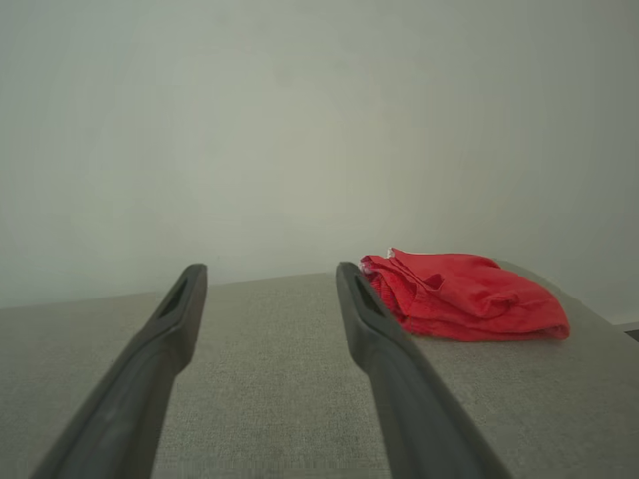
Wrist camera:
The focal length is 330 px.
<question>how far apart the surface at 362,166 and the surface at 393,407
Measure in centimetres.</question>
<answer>About 51.3 cm, straight-line.</answer>
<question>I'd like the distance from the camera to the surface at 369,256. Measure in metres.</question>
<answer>The surface at 369,256 sits about 0.398 m away.</answer>
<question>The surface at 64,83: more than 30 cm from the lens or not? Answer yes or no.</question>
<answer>Yes</answer>
